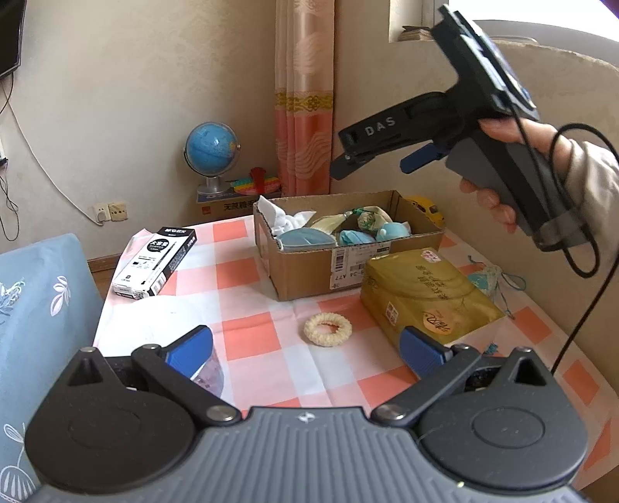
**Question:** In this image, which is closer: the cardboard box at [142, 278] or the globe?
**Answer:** cardboard box

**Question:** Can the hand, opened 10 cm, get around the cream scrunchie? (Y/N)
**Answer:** Y.

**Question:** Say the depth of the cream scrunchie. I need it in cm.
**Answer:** 27.5

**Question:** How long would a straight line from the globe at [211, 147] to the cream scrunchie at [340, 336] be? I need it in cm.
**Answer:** 91.9

